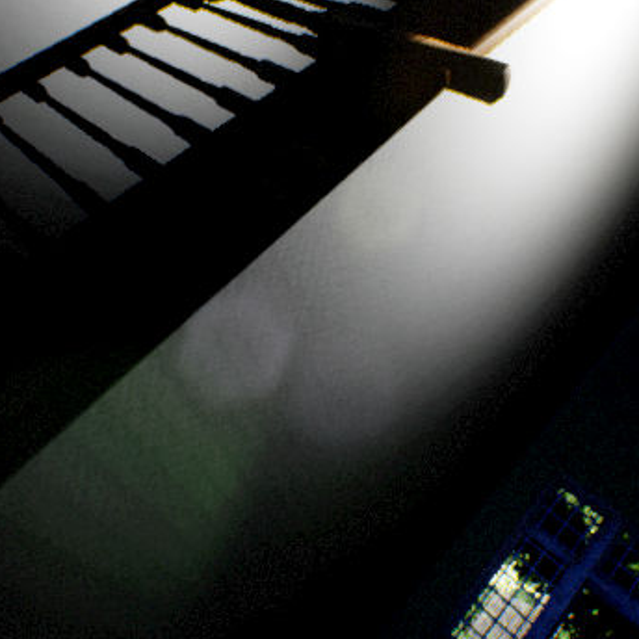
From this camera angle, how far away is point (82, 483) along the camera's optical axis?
1.58 m

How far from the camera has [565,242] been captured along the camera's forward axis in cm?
352

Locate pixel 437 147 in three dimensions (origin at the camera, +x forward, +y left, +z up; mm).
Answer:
(1952, -396, 580)

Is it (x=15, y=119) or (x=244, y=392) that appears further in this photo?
(x=15, y=119)

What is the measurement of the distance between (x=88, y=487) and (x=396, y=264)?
1235 millimetres

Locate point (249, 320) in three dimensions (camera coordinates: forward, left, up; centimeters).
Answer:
(172, 20, 0)

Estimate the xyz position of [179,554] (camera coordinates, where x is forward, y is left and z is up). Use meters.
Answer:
(2.14, 0.49, -0.80)

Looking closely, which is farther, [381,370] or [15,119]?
[15,119]

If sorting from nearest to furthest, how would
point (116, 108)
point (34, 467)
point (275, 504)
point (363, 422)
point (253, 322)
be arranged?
point (34, 467) < point (253, 322) < point (275, 504) < point (363, 422) < point (116, 108)

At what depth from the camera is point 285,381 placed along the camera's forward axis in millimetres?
2040

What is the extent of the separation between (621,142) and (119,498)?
3163 mm

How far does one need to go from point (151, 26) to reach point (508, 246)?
188cm

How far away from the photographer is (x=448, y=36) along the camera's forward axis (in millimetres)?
1840

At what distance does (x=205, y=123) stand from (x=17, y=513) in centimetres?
468

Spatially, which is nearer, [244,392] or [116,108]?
[244,392]

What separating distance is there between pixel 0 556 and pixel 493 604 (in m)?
47.2

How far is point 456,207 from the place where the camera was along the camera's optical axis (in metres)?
2.27

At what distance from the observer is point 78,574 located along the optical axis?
5.85 feet

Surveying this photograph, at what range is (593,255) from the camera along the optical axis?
13.6 ft

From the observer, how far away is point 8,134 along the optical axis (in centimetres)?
196

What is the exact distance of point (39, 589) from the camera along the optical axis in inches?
66.5

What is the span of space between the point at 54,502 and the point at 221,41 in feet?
15.3

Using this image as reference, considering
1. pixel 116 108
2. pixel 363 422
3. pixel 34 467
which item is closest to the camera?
pixel 34 467
